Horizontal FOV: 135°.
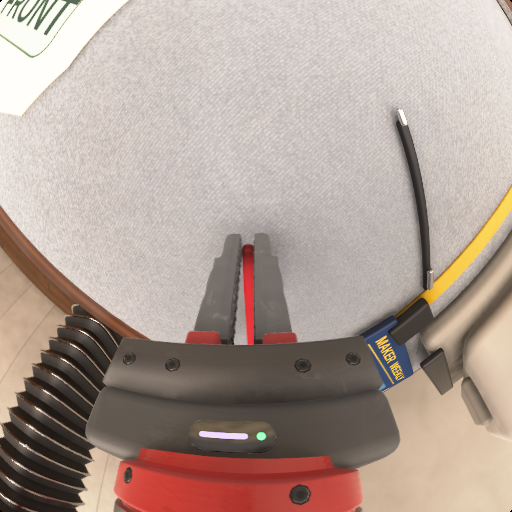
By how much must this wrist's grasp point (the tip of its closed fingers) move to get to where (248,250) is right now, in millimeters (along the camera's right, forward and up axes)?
(1, -5, -6)

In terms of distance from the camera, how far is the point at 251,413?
41mm

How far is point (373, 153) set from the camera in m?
0.16

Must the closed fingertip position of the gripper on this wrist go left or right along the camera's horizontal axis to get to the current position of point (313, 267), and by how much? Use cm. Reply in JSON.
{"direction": "right", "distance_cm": 6.5}

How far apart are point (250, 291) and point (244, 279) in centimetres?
1.3

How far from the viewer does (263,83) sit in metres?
0.13

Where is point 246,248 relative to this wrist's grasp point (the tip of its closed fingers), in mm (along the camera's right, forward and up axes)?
(-1, -4, -4)

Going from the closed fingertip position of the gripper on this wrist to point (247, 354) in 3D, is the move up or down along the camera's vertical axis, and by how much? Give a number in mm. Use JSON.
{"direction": "down", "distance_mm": 38}

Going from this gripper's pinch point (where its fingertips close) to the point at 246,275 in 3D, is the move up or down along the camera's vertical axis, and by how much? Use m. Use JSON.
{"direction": "down", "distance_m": 0.026}

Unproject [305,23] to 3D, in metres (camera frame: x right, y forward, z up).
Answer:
(0.041, 0.103, 0.195)

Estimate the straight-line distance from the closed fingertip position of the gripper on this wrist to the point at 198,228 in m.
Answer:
0.06

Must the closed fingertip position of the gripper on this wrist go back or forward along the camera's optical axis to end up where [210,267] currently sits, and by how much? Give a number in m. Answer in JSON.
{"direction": "forward", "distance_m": 0.045}

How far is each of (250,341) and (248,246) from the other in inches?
4.29

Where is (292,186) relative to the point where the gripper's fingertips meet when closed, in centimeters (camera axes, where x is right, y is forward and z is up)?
(3.7, 0.9, 4.9)

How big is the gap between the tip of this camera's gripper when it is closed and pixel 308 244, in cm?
6.7

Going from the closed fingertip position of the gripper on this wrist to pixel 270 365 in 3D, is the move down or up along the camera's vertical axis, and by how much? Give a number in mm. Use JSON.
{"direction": "down", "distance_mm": 40}

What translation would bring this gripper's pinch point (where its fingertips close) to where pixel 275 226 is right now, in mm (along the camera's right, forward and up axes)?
(24, 26, 17)

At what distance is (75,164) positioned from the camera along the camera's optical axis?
0.499 feet

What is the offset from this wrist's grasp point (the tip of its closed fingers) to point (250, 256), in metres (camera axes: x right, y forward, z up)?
(0.002, -0.002, -0.010)
